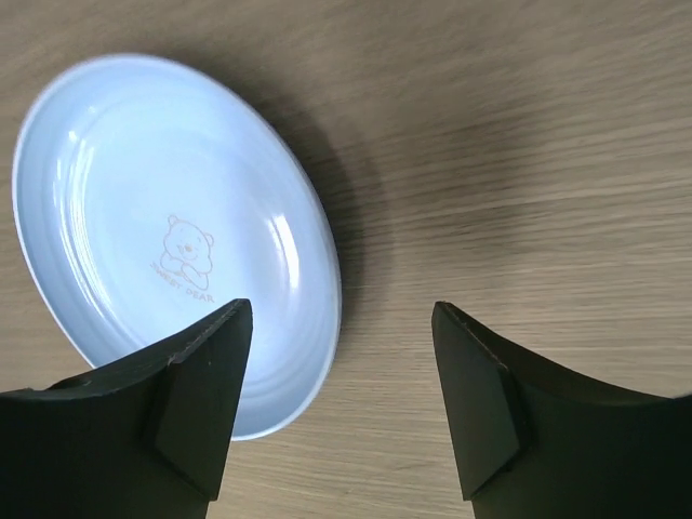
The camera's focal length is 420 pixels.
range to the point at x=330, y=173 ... 0.18 metres
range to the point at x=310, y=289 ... 0.20 metres
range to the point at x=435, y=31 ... 0.15 metres
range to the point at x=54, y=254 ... 0.24 metres
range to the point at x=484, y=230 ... 0.17 metres
